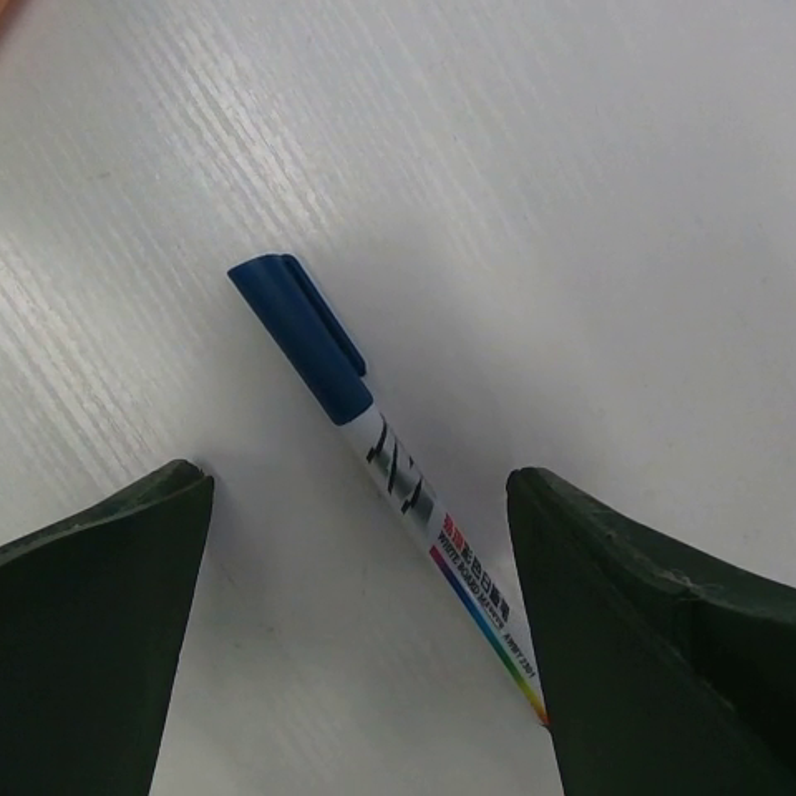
fingertip-to-capped blue pen at (397,473) distance: 1 centimeter
